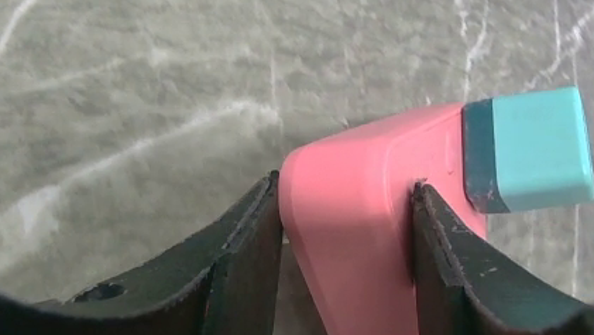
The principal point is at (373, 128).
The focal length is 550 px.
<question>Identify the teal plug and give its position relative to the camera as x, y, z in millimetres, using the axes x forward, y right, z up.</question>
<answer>(198, 55, -9)</answer>
